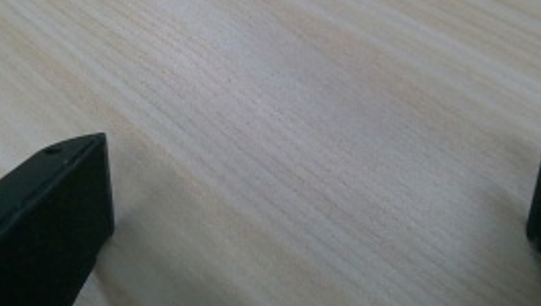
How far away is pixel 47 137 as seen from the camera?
0.357 ft

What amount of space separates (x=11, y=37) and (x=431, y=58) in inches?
4.53

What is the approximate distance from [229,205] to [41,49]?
0.068 metres

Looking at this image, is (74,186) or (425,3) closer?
(74,186)

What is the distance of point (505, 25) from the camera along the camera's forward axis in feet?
0.394

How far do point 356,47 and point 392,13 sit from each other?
1.7cm

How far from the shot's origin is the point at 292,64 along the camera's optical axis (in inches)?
4.56

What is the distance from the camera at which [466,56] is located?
0.381ft

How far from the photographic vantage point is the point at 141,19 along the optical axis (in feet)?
0.402

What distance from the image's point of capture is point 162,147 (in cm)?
10.7

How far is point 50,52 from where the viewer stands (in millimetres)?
119

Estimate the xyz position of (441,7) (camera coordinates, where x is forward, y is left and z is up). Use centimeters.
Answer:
(12.3, -4.9, 4.2)

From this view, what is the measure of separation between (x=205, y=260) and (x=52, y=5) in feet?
0.284

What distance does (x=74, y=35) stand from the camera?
4.75 inches

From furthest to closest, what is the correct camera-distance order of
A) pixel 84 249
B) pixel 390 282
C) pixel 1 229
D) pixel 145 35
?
pixel 145 35
pixel 390 282
pixel 84 249
pixel 1 229

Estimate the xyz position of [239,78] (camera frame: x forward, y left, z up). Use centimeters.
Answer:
(11.4, 0.8, 1.9)

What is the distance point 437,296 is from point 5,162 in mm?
102

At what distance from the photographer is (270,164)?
10.5 centimetres

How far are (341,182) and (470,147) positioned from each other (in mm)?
33

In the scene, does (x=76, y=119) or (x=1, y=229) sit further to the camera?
(x=76, y=119)

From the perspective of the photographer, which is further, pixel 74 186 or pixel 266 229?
pixel 266 229

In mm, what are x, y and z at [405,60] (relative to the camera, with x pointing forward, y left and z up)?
(116, -36, 25)

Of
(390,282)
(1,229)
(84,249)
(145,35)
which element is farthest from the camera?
(145,35)
